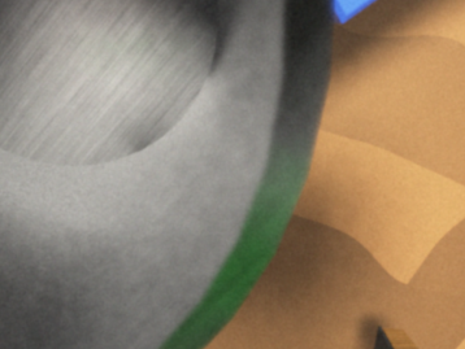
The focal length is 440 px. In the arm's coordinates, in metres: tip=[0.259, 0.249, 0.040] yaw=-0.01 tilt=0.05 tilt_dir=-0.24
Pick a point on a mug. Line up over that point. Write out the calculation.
Mug: pixel (46, 145)
Going straight down, the gripper lands at: (206, 304)
Offset right in the picture ≈ -0.038 m
Offset up in the picture ≈ 0.050 m
Picture right, in the arm's axes = (cos(yaw), sin(yaw)) = (cos(-0.01), sin(-0.01)) = (1.000, -0.010)
Picture up, in the arm's axes = (-sin(yaw), cos(yaw)) = (0.010, 1.000)
Move = offset right · picture right + offset up · picture up = -0.038 · (1.000, -0.010) + 0.050 · (0.010, 1.000) = (-0.037, 0.050) m
Goal = tip + move = (0.259, 0.249) + (-0.037, 0.050) = (0.222, 0.299) m
Length of the move = √((-0.037)² + 0.050²) = 0.062 m
Already lined up (within 0.02 m)? 0.062 ≥ 0.02, so no
